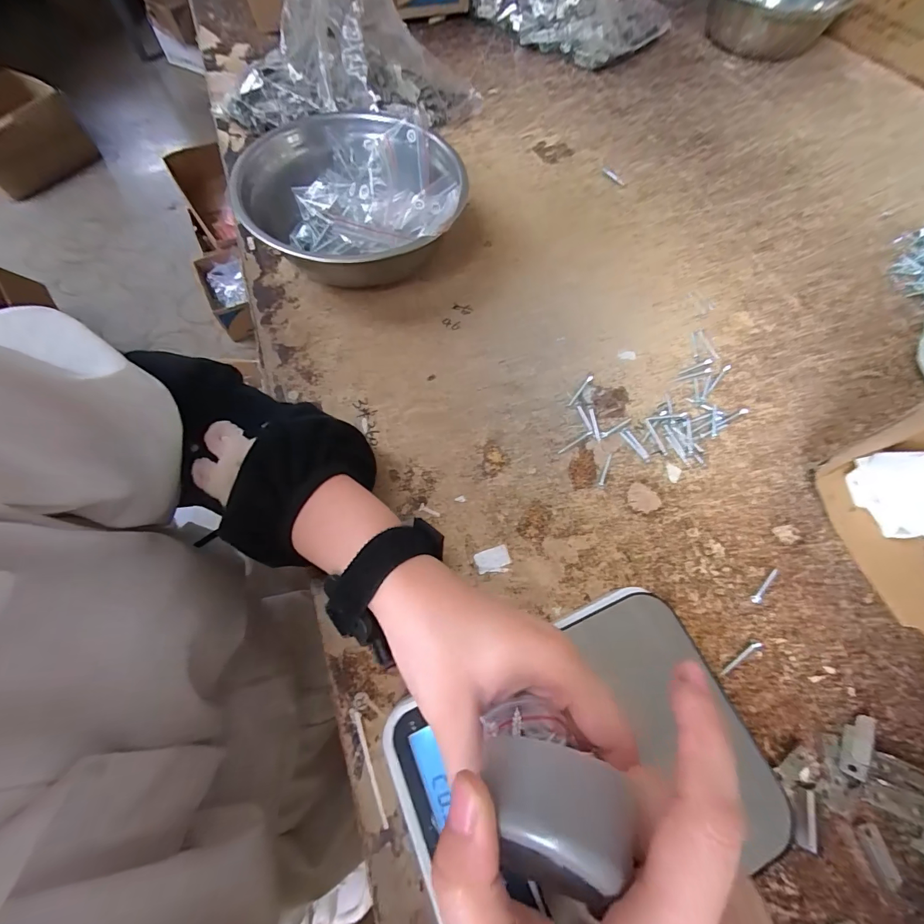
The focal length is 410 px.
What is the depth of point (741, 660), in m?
0.273
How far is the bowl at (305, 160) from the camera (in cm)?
39.0
